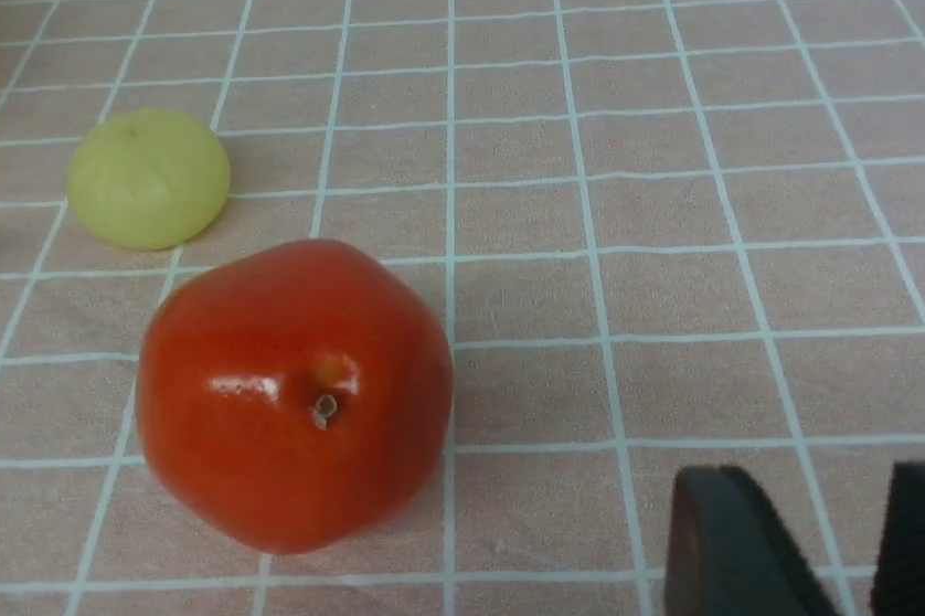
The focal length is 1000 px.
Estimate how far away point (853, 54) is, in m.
0.410
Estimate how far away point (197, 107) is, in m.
0.421
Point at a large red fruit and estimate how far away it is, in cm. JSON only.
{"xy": [294, 392], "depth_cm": 21.7}
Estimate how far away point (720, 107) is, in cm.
39.3
